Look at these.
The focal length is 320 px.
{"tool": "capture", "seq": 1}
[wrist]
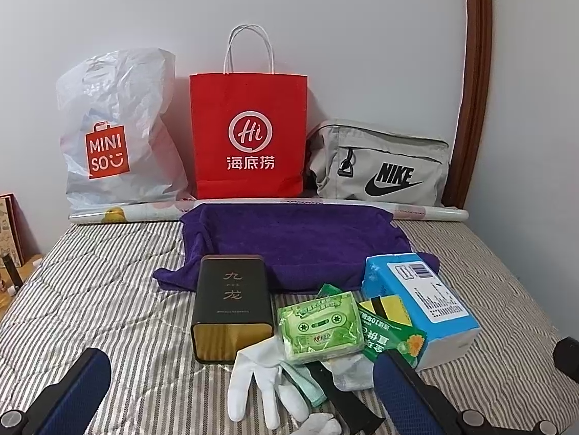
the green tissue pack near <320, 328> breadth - 8 cm
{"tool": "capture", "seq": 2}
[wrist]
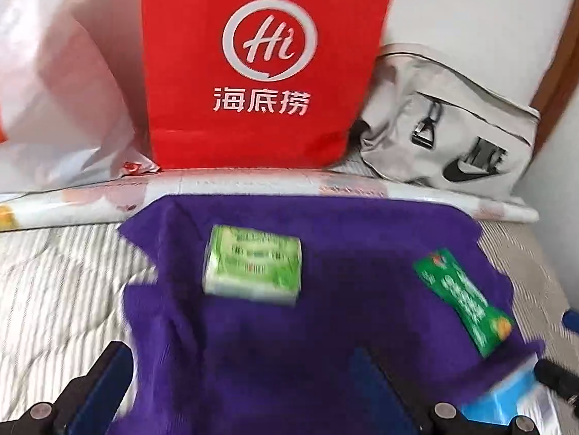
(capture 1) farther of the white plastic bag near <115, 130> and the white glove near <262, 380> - The white plastic bag
